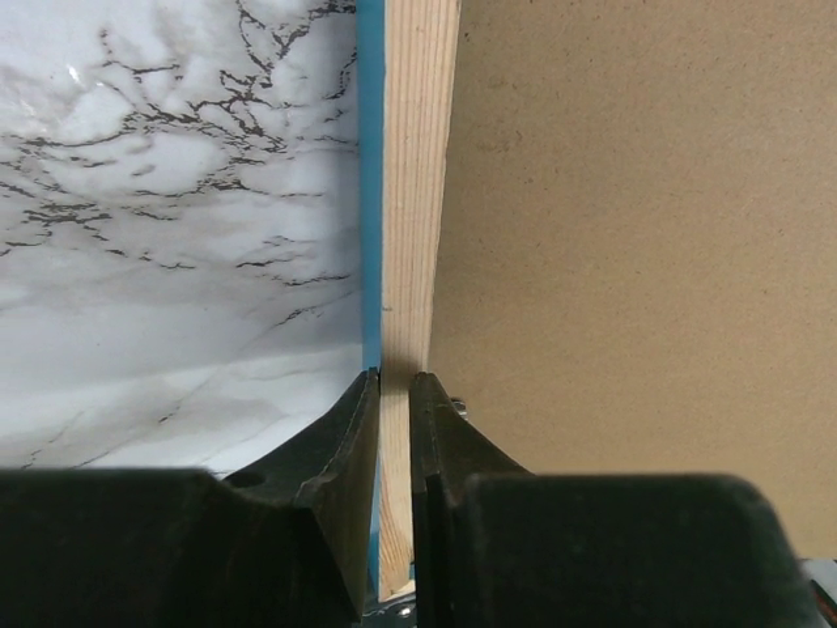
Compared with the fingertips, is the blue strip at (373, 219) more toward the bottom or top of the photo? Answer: top
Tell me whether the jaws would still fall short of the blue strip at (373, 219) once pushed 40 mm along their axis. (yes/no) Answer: no
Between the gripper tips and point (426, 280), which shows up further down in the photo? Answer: the gripper tips
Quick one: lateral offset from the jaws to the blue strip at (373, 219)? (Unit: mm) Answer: left by 6
